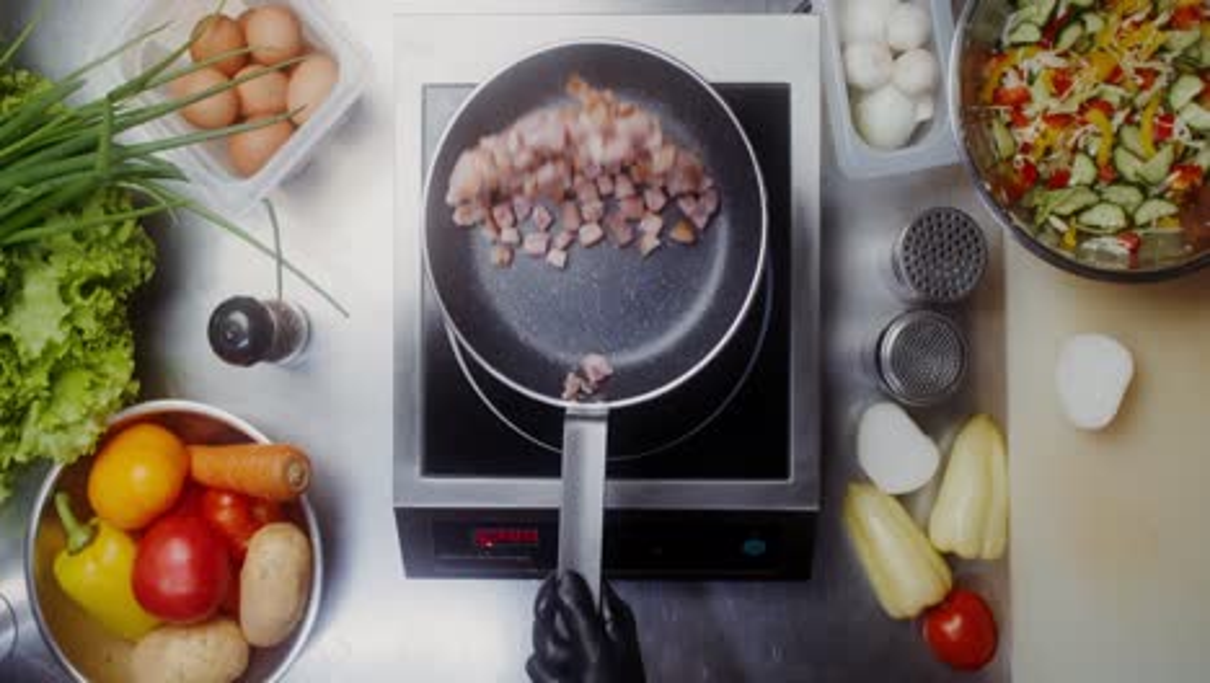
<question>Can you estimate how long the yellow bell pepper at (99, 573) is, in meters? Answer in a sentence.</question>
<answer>Physically, the yellow bell pepper at (99, 573) is about 0.13 m in length.</answer>
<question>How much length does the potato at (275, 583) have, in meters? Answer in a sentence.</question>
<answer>A ruler laid along the potato at (275, 583) would read about 0.10 m.</answer>
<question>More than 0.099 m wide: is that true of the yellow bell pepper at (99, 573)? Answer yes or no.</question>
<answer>no</answer>
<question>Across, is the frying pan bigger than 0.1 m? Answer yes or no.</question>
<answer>yes</answer>
